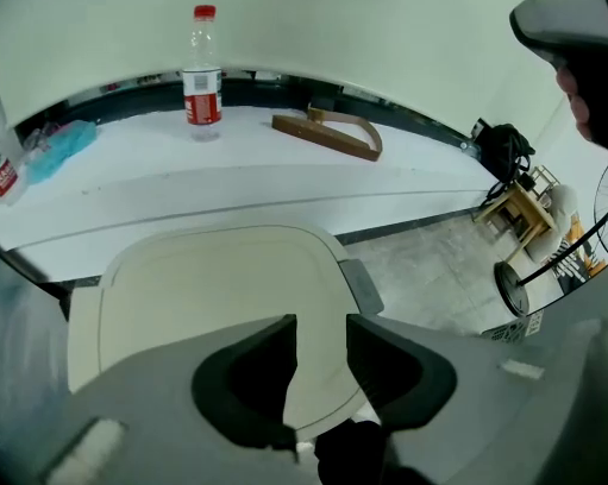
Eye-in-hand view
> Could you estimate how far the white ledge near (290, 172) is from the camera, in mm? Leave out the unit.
309
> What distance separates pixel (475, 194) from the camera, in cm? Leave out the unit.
70.8
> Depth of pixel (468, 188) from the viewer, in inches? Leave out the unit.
24.2
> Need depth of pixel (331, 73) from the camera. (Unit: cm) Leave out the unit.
31.2
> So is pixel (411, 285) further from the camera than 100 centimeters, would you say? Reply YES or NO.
NO.
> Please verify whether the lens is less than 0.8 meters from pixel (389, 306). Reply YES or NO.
YES.
